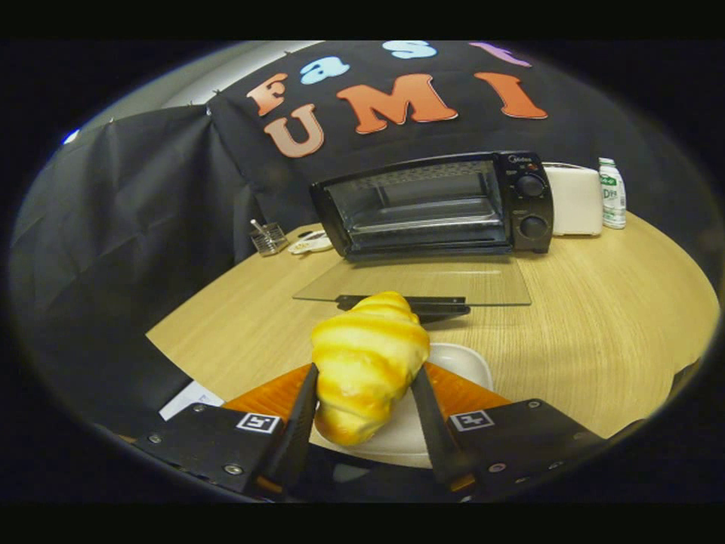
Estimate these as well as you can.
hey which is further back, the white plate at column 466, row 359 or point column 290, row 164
Point column 290, row 164.
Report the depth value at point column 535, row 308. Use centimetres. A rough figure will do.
22 centimetres.
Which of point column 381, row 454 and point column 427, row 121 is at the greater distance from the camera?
Point column 427, row 121.
